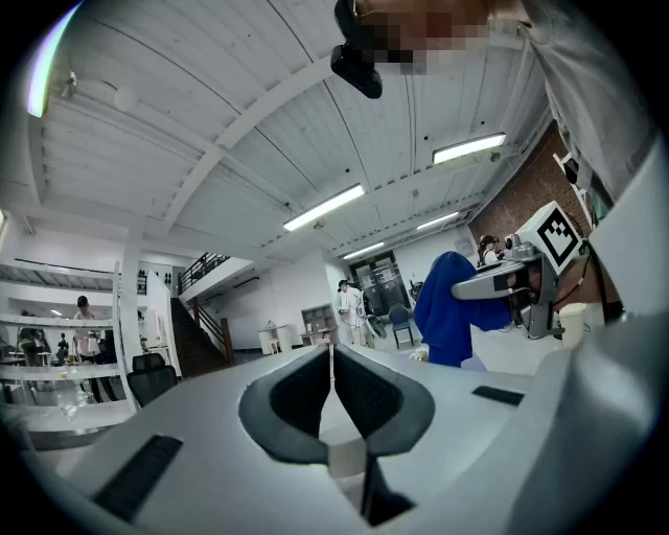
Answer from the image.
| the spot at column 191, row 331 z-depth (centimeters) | 384 |
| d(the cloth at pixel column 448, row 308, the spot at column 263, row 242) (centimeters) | 357 |
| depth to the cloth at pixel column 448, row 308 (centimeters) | 19 |
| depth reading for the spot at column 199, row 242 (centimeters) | 218 |
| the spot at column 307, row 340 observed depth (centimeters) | 387 |
